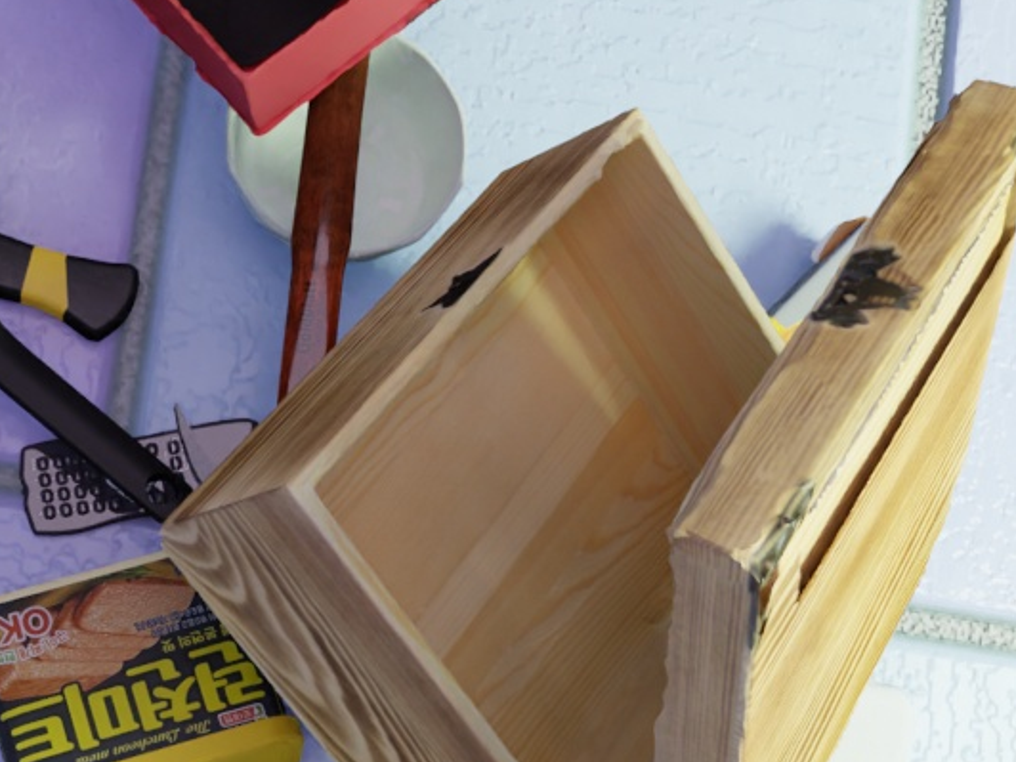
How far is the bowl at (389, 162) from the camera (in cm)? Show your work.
Opposite edges: (247, 208), (461, 111)
Actual size across the view ≈ 11.4 cm
Size in the image = √((461 − 247)² + (208 − 111)²) = 235 px
Focal length ≈ 1750 px
Distance from the camera = focal length × actual size / size in the image = 1750 × 11.4 / 235 = 84.9 cm
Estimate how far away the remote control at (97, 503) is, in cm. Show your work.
Opposite edges: (18, 469), (256, 427)
Actual size across the view ≈ 11.6 cm
Size in the image = √((256 − 18)² + (469 − 427)²) = 242 px
Distance from the camera = focal length × actual size / size in the image = 1750 × 11.6 / 242 = 83.9 cm
